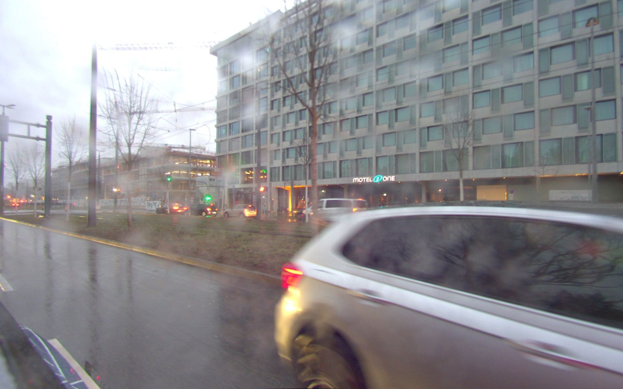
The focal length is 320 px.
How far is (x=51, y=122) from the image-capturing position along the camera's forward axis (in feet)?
77.5

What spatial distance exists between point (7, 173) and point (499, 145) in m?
50.4

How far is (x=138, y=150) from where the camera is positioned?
45.2 ft

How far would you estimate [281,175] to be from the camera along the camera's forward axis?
5299cm

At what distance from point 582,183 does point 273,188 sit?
39899 millimetres

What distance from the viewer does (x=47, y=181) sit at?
76.4ft

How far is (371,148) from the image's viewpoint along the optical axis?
4261cm

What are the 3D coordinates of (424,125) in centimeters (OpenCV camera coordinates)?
(1366, -762, 3760)

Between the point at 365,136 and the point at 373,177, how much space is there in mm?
5530

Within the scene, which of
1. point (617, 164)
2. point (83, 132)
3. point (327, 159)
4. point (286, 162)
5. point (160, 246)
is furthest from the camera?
point (286, 162)

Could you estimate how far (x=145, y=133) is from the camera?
14.0 m

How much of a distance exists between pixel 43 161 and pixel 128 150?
20043mm

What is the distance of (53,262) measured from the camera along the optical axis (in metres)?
7.92

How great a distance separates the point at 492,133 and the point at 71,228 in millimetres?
36193

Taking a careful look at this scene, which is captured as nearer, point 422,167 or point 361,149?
point 422,167

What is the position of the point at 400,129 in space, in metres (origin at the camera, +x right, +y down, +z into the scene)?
(11.42, -7.58, 39.56)

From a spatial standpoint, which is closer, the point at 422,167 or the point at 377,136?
the point at 422,167

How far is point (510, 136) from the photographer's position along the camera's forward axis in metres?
32.0

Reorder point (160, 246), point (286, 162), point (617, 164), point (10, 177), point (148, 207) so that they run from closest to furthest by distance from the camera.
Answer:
1. point (160, 246)
2. point (617, 164)
3. point (10, 177)
4. point (286, 162)
5. point (148, 207)

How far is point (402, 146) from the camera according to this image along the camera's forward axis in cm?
3937

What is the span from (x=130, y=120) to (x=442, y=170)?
32.0 metres

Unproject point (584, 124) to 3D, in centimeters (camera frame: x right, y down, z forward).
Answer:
(2430, -587, 2827)

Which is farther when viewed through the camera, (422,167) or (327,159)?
(327,159)
